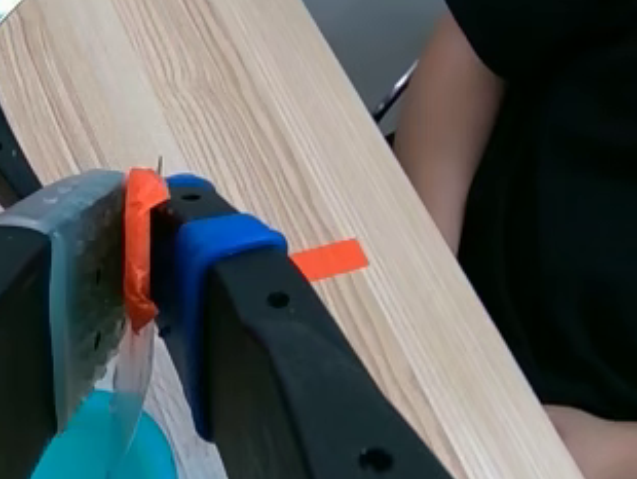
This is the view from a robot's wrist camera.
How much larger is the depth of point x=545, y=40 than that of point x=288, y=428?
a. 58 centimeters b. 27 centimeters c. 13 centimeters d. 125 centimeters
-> a
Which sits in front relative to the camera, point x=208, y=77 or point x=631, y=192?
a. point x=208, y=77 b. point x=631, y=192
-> a
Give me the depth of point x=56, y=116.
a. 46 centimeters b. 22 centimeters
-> a
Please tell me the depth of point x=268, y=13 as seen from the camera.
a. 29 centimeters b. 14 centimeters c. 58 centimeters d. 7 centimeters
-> c
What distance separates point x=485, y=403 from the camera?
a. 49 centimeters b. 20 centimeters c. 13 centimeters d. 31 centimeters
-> a
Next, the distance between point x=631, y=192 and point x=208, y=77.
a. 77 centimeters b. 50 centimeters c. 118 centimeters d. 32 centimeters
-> d
